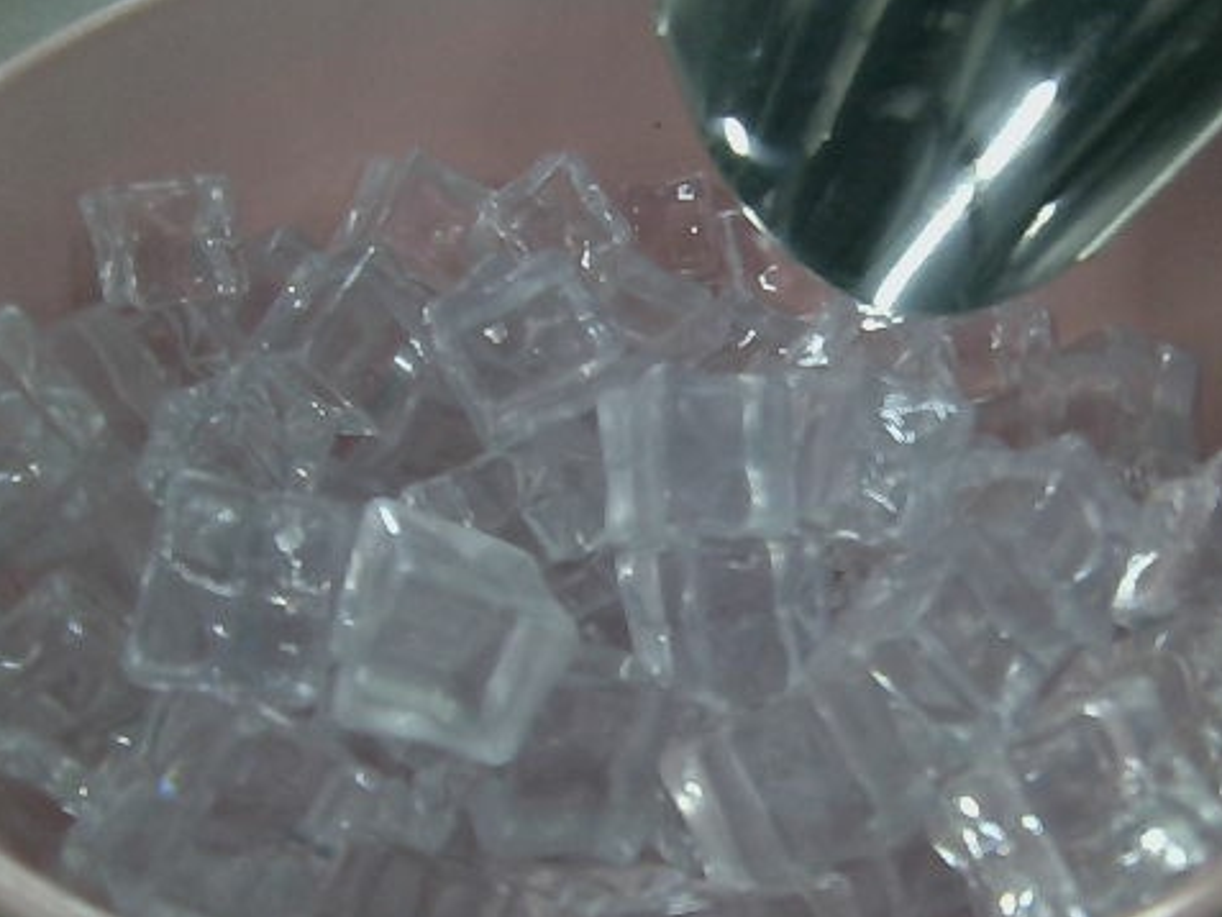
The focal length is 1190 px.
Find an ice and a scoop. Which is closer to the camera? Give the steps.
Ice: at (160, 234), depth: about 17.8 cm
Scoop: at (941, 121), depth: about 13.2 cm
Comparison: 13.2 < 17.8
Answer: scoop
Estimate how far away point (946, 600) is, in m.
0.14
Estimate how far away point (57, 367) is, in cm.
14.8
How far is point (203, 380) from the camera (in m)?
0.17
